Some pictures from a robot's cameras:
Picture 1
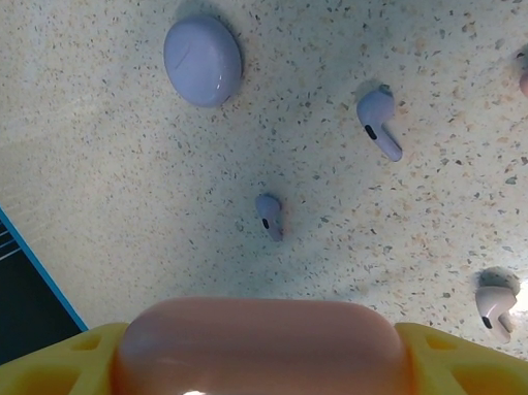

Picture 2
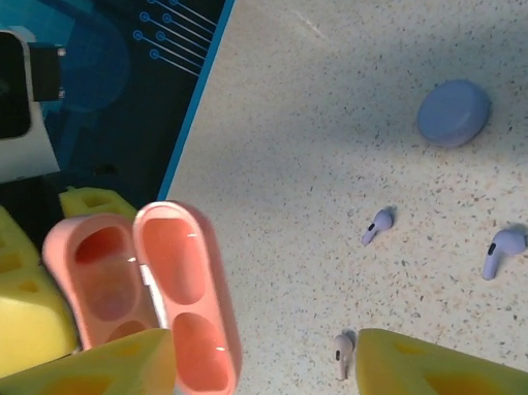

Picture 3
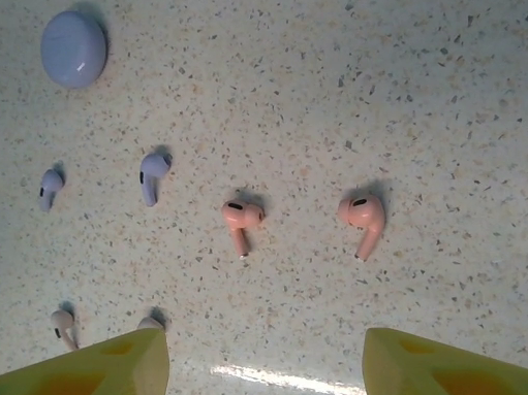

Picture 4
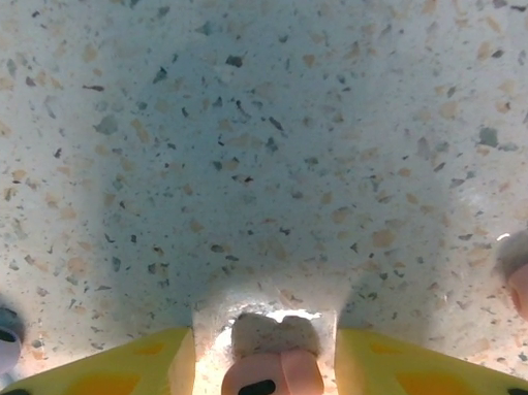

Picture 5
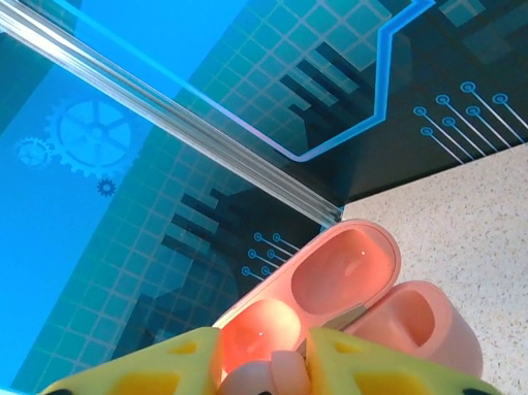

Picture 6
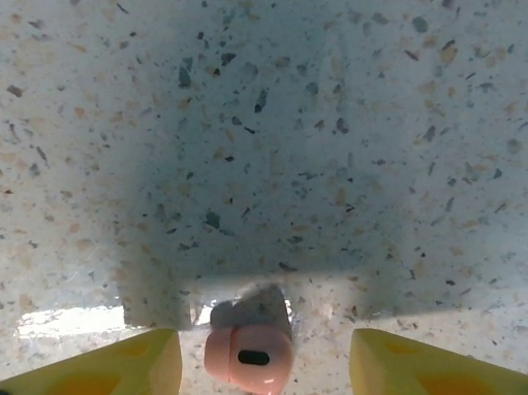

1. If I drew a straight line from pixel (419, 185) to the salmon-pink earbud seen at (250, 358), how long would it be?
Somewhere around 5.4 cm.
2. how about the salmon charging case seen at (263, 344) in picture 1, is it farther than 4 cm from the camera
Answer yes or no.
Yes
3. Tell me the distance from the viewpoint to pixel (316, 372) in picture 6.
It's roughly 10.6 cm from the lens.
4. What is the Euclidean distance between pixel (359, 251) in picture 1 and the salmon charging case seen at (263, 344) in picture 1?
It comes to 16.7 cm.
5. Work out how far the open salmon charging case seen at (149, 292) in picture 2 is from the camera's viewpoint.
I'd say 12.2 cm.
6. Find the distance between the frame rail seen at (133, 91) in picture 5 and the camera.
Roughly 72.0 cm.
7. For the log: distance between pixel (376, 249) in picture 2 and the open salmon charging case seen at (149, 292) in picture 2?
23.4 cm or so.
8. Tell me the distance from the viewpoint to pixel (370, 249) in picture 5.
It's 10.2 cm away.
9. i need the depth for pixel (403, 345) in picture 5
9.7 cm, roughly.
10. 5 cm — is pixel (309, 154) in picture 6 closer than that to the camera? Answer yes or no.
No
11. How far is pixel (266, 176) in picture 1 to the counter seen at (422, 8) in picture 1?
My estimate is 12.5 cm.
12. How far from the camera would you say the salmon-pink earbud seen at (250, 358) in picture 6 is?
Close to 8.9 cm.
